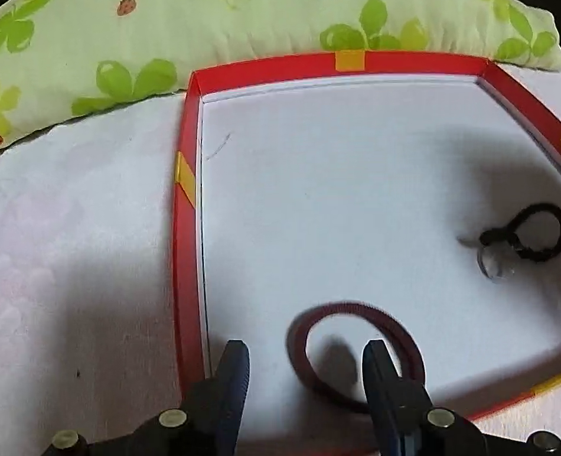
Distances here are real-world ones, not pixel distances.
distance from the spot at pixel (51, 379) to the spot at pixel (549, 133) is roughly 35.7 centimetres
The camera depth at the spot at pixel (443, 105) is 25.6 centimetres.
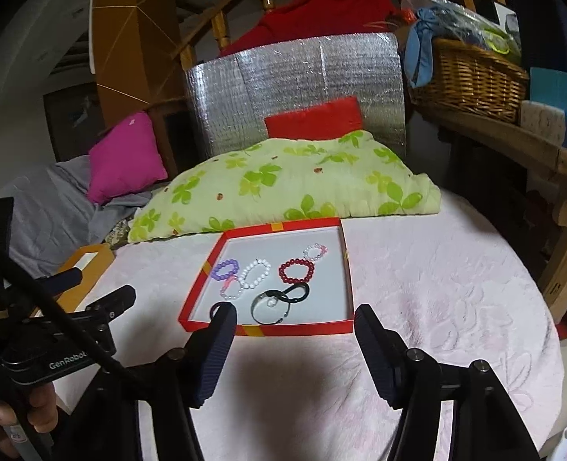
distance from the spot at pixel (306, 421) to the spot at pixel (135, 235) is roughly 70.4 centimetres
The camera depth at the spot at pixel (411, 418) is 4.4 centimetres.
